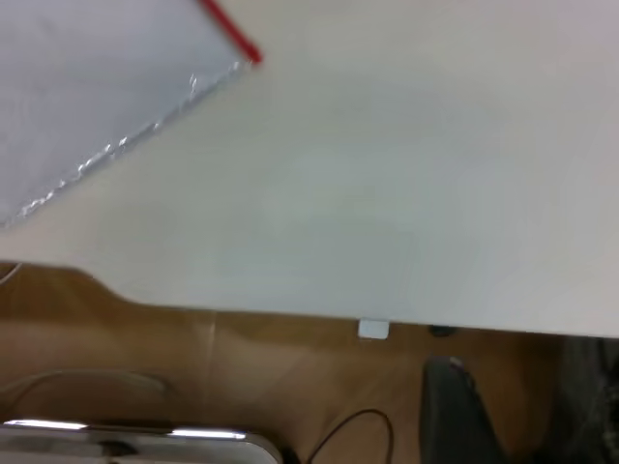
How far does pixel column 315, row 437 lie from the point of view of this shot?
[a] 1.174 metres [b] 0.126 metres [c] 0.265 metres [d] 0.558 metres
[a]

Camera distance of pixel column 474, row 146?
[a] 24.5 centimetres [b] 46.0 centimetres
[b]

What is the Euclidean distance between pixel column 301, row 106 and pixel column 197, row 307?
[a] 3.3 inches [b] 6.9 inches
[b]

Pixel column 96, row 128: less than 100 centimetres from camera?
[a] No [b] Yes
[b]

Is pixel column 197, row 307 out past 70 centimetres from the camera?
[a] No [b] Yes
[a]

